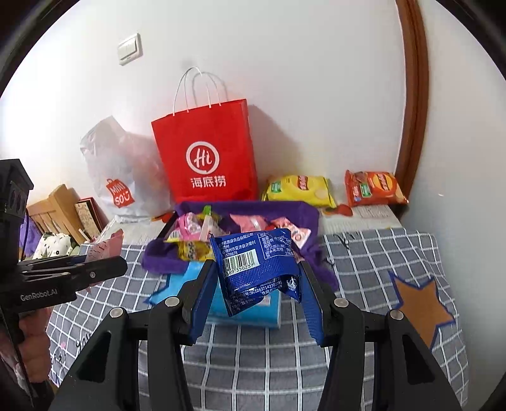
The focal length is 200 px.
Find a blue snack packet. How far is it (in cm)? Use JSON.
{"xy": [257, 263], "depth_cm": 11.0}
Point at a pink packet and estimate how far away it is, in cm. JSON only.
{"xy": [299, 234], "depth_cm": 36.9}
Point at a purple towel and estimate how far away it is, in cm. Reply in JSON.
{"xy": [158, 259], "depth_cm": 34.5}
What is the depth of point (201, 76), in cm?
39.9
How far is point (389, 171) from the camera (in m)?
0.520
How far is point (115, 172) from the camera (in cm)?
40.4
